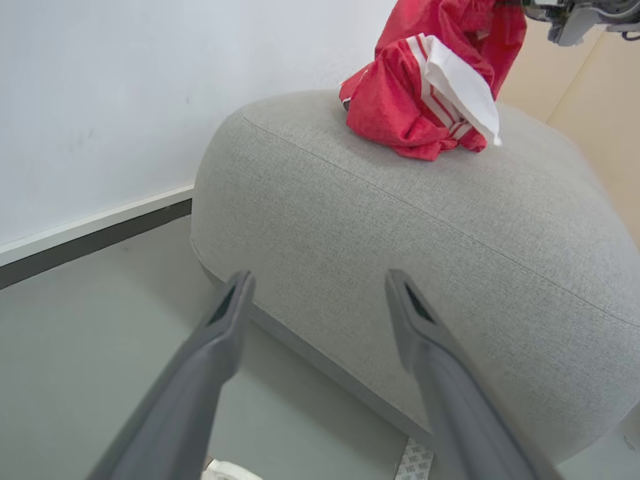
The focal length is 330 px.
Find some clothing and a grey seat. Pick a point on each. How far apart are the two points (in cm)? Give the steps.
Clothing: at (401, 114), depth ≈ 32.8 cm
Grey seat: at (321, 211), depth ≈ 34.5 cm
Difference in the image plane ≈ 12.6 cm
Depth difference = 34.5 − 32.8 = 1.7 cm
Straight-line distance = √(difference in the image plane² + depth difference²) = √(12.6² + 1.7²) = 12.7 cm
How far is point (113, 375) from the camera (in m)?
0.426
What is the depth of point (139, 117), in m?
0.523
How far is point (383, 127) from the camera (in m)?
0.331
